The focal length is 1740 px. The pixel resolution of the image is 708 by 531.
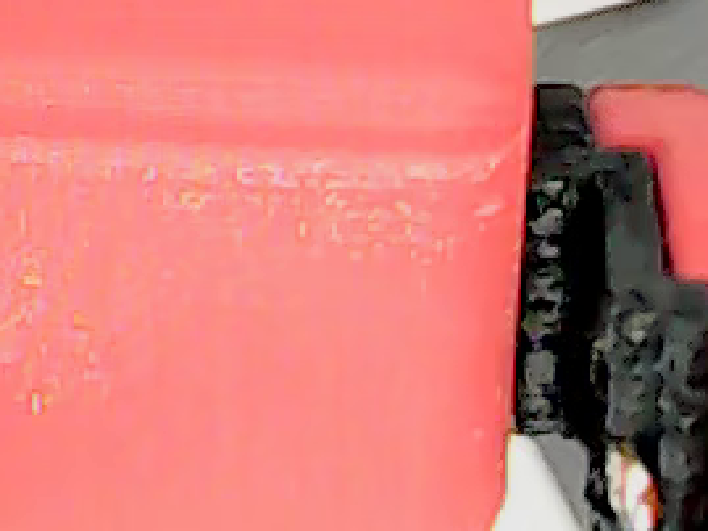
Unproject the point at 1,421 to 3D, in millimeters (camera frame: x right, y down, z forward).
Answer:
(-24, 11, 122)

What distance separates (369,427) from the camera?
120 millimetres

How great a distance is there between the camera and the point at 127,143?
110mm

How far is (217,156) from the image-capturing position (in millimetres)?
110

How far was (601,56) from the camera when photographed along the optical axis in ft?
0.543

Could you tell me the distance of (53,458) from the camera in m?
0.123

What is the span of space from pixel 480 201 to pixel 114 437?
31mm

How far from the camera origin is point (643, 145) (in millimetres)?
127

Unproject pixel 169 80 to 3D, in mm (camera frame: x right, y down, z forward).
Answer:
(-12, -12, 109)

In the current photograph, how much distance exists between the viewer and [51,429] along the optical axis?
12.2cm

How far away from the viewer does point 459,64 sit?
0.357ft

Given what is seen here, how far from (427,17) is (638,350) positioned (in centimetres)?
2.5

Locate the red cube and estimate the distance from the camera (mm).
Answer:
(151,93), 109 mm
